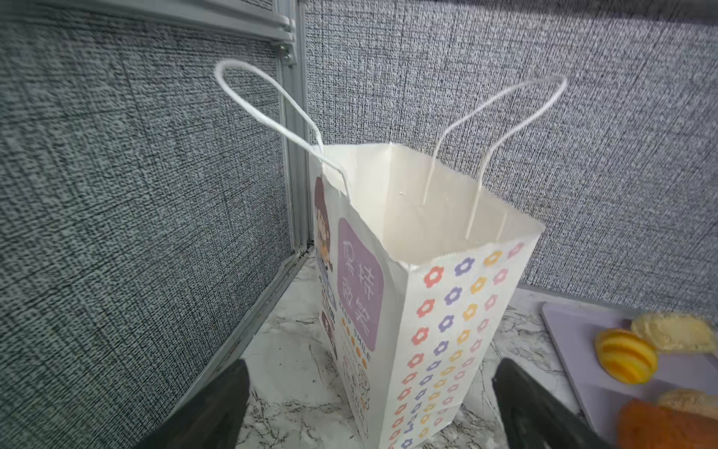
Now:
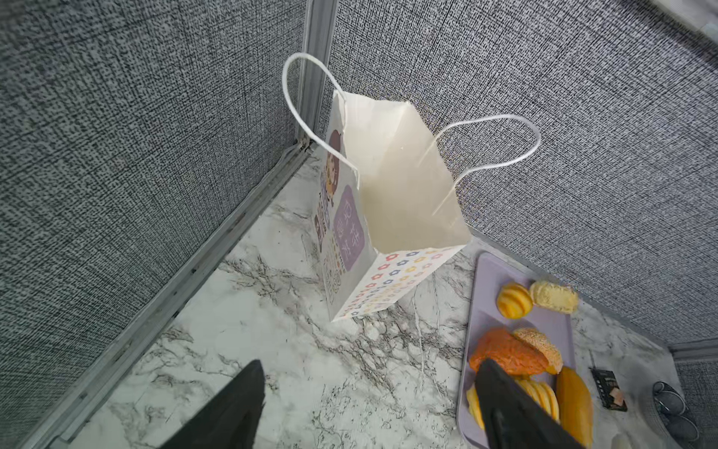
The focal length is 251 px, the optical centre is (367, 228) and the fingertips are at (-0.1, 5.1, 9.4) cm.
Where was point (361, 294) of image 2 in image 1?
[405, 390]
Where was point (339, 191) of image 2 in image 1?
[334, 239]
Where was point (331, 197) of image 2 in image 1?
[329, 259]
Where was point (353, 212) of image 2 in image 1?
[356, 246]
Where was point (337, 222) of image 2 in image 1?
[342, 285]
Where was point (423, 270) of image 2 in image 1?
[487, 313]
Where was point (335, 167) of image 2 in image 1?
[324, 218]
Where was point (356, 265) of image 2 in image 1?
[381, 326]
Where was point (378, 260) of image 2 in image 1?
[413, 287]
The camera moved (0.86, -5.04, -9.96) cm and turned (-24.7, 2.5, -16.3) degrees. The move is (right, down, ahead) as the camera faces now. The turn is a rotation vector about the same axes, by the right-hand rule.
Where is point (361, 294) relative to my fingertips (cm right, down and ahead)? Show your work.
Same point in image 1: (405, 390)
Lens distortion: small
Without the rotation = (405, 390) rotated by (24.7, -2.5, 16.3) degrees = (363, 267)
Shift in y = 267 − 294 = -27 px
Pixels from centre = 267 − 228 = 39 px
Depth = (focal length × move down − pixels from centre × move ahead) ÷ shift = (251 × (-5.04) − 39 × (-9.96)) ÷ (-27) = (-1265.04 − (-388.44)) ÷ (-27) = -876.6 ÷ (-27) = 32.5 cm
Right of the camera ≈ -0.8 cm
Down from the camera ≈ 8.0 cm
From the fingertips = (right, down, depth) − fingertips = (-0.8, 8.0, 32.5) − (-0.1, 5.1, 9.4) = (-0.7, 2.9, 23.1) cm
Between the fingers? no
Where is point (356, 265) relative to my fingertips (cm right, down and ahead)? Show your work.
Same point in image 1: (381, 326)
Lens distortion: small
Without the rotation = (381, 326) rotated by (24.7, -2.5, 16.3) degrees = (358, 213)
Shift in y = 213 − 265 = -52 px
Pixels from centre = 213 − 228 = -15 px
Depth = (focal length × move down − pixels from centre × move ahead) ÷ shift = (251 × (-5.04) − (-15) × (-9.96)) ÷ (-52) = (-1265.04 − 149.4) ÷ (-52) = -1414.44 ÷ (-52) = 27.2 cm
Right of the camera ≈ -1.2 cm
Down from the camera ≈ 3.7 cm
From the fingertips = (right, down, depth) − fingertips = (-1.2, 3.7, 27.2) − (-0.1, 5.1, 9.4) = (-1.1, -1.4, 17.8) cm
Between the fingers? no
